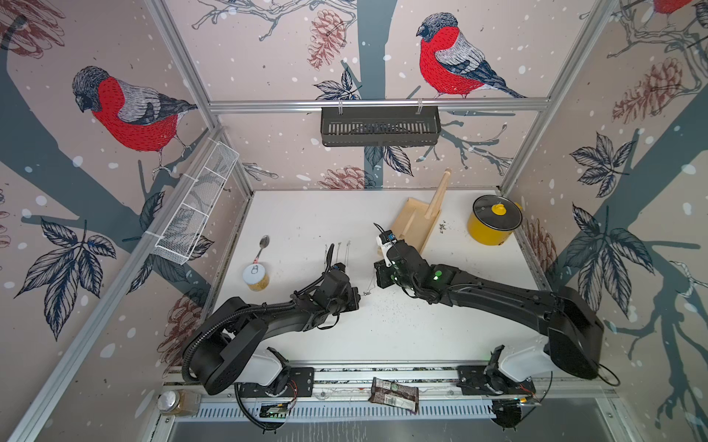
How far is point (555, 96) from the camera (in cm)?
90.5
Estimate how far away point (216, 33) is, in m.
0.785
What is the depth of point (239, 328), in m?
0.488
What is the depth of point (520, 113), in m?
0.982
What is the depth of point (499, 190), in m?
1.265
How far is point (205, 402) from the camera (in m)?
0.739
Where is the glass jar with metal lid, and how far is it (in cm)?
(174, 402), 63.0 cm
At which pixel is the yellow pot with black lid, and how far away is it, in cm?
(493, 218), 96.9 cm
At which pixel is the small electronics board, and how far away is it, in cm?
(280, 411), 71.2 cm
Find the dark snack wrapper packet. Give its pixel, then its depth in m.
(391, 393), 0.717 m
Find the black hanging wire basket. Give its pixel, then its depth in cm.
(361, 126), 107.6 cm
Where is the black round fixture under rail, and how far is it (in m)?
(509, 415), 0.708 m
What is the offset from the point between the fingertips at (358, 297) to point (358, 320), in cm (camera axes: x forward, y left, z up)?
-3.1, 0.0, -6.3
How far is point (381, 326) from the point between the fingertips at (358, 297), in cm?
11.5
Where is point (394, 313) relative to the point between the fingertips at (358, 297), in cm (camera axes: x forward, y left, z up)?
-2.2, -11.7, -4.4
